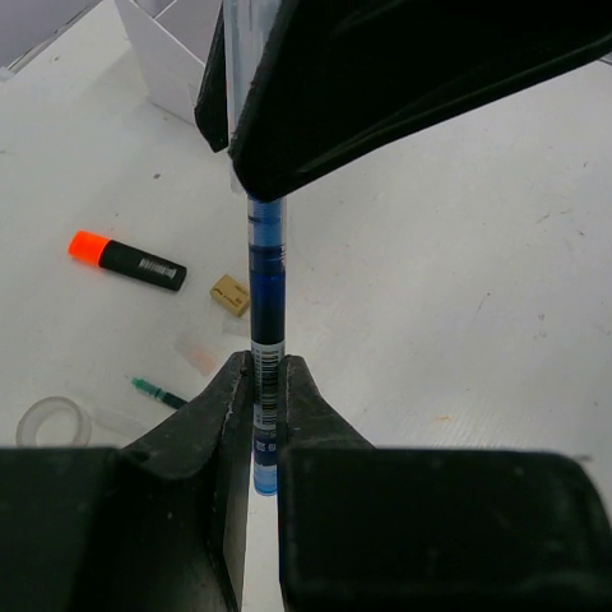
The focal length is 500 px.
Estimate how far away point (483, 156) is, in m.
0.500
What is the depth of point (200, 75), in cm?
43.4
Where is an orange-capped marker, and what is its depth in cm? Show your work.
Pixel: (94, 249)
Endpoints: (71, 242), (184, 278)
Size in the image = √((184 - 71)² + (278 - 242)²) = 119 px
True size ≈ 10.8 cm
Distance from the camera = focal length × true size / size in the image = 500 × 10.8 / 119 = 45.4 cm
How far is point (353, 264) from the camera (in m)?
0.451
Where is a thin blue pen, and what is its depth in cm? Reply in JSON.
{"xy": [267, 216], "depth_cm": 12.1}
